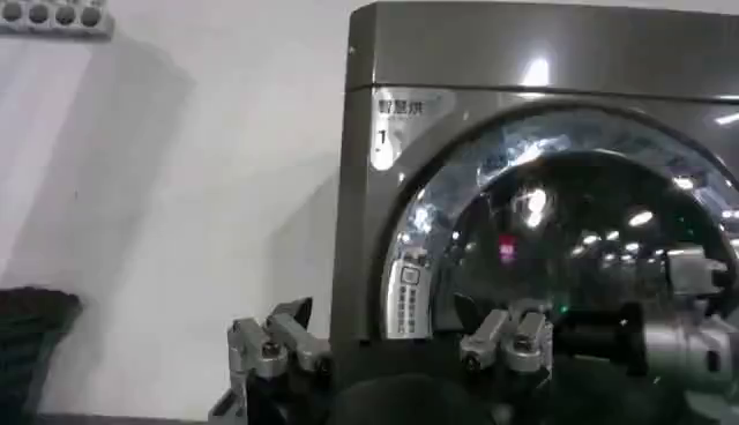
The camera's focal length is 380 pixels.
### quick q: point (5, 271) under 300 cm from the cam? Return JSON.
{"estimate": true}

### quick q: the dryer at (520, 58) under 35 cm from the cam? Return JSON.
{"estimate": false}

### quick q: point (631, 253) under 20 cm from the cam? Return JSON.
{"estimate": false}

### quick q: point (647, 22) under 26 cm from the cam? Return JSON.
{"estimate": false}

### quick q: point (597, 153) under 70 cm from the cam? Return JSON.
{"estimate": true}

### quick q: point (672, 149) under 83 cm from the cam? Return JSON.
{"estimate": true}

